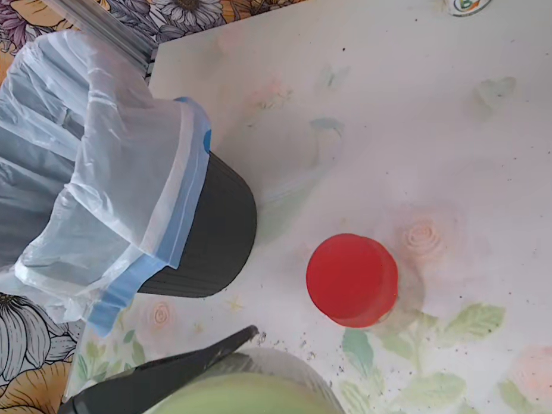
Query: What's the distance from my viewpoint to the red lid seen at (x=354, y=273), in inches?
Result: 12.4
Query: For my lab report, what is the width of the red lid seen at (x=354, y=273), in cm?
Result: 7.2
